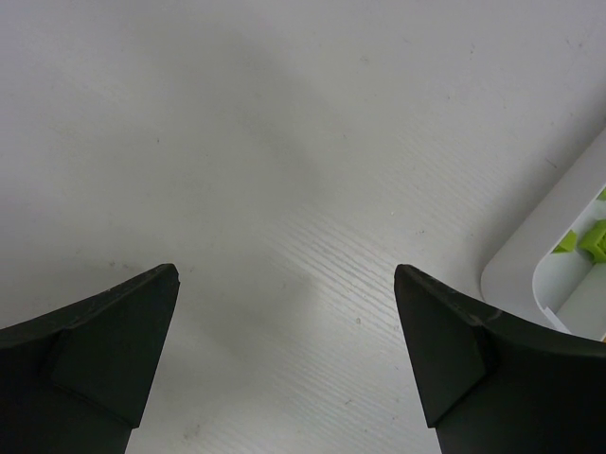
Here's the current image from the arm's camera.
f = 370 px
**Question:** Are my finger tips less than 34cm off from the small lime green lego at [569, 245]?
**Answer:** Yep.

